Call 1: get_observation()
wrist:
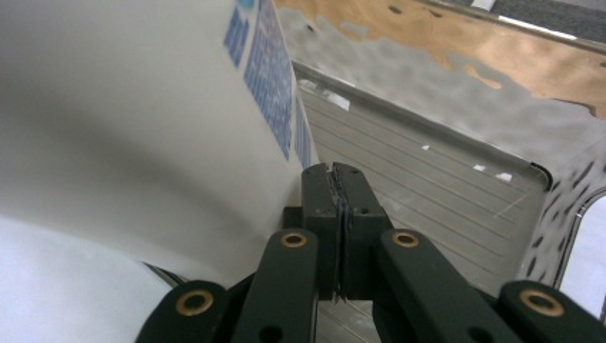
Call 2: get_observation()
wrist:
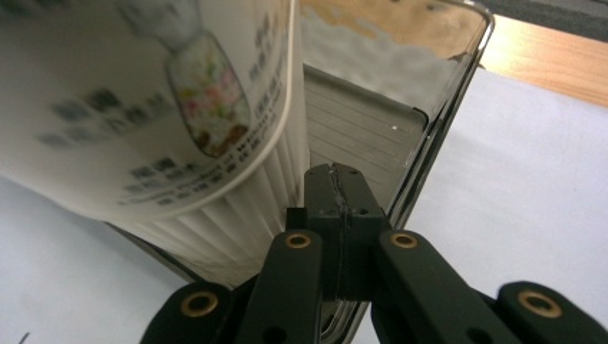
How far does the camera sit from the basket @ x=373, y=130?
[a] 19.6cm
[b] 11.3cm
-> a
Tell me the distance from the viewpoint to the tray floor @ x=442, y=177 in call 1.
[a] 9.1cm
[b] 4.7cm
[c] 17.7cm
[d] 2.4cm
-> c
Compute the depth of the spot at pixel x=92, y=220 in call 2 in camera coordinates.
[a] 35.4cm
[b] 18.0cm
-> b
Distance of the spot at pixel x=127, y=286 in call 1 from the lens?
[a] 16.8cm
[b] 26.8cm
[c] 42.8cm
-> a
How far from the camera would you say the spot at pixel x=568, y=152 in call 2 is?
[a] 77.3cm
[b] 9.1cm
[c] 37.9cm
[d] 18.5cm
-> d
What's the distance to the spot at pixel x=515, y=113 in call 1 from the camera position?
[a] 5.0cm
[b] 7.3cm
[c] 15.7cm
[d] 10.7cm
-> c
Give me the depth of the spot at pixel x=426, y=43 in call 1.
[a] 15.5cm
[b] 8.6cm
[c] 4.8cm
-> a
